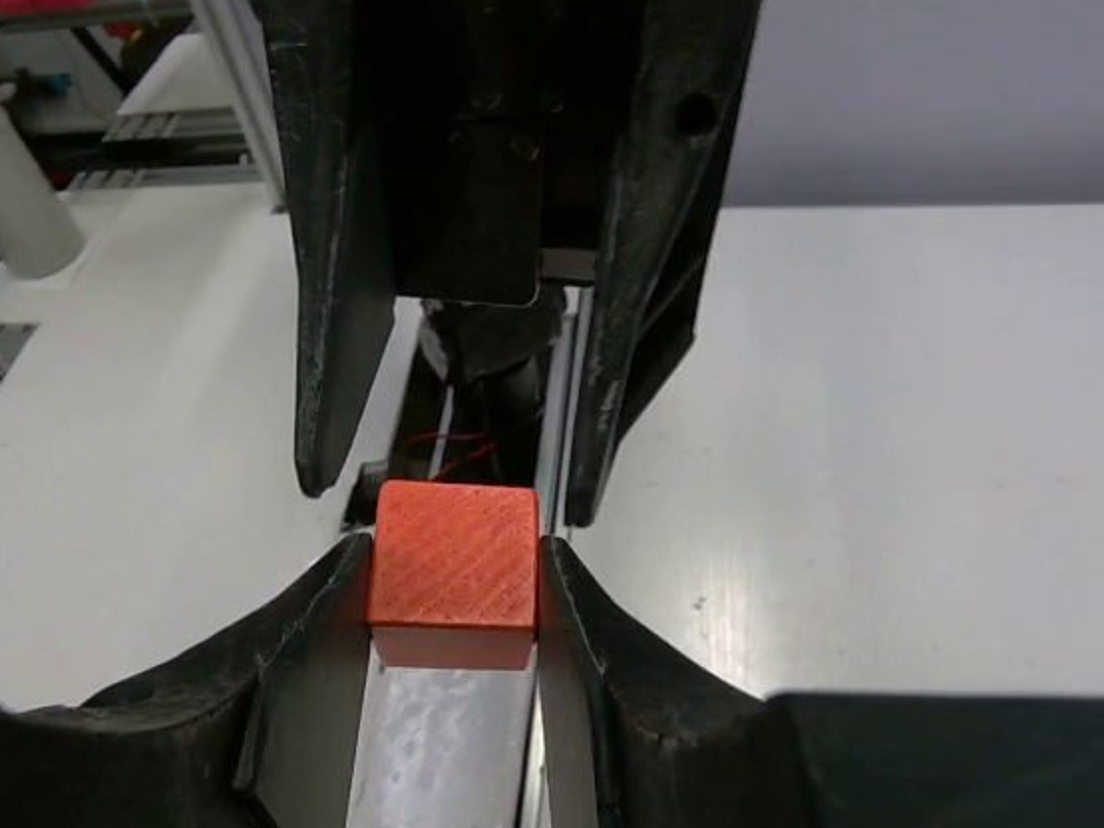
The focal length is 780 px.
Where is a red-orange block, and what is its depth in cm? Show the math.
Location: (456, 548)
Opposite edges: (449, 668), (459, 483)
Size in the image = √((459 − 449)² + (668 − 483)²) = 185 px
True size ≈ 3.6 cm
Distance = focal length × true size ÷ size in the image = 780 × 3.6 ÷ 185 = 15.2 cm
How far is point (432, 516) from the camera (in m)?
0.14
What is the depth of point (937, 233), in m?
0.64
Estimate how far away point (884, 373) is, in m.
0.56
